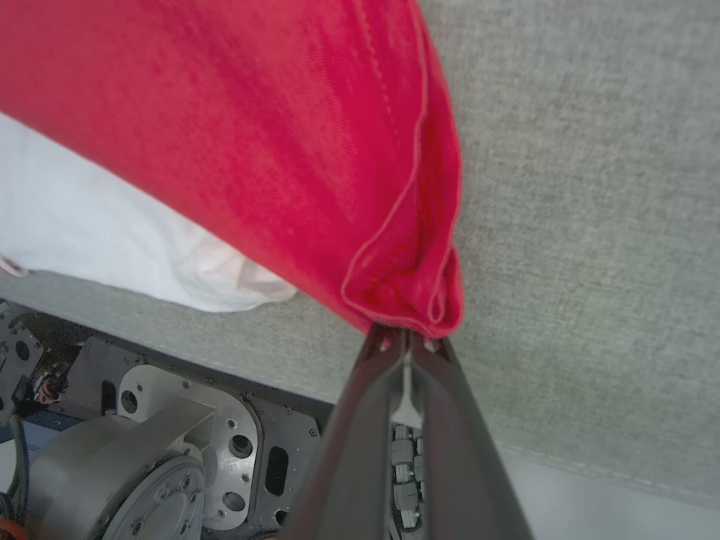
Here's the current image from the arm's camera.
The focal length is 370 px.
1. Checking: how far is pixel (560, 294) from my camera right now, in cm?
9.7cm
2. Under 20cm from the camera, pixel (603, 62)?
yes
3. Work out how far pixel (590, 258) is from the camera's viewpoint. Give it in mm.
91mm
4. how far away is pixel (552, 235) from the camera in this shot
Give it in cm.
9.3cm
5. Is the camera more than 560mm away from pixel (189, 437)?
no
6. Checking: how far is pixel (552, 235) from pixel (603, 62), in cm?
4.1cm
